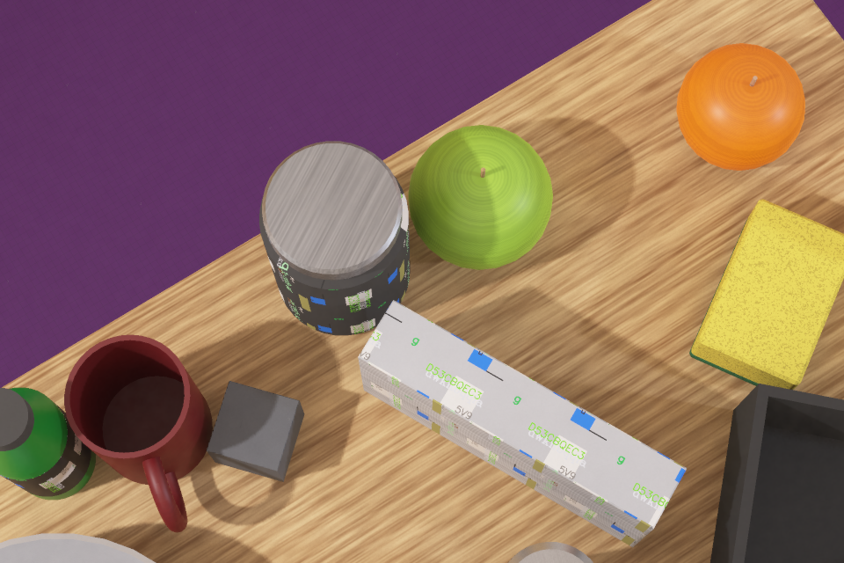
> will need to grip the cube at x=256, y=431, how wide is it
About 5 cm.
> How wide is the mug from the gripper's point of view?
About 6 cm.
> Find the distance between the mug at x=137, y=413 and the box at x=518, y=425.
About 23 cm.
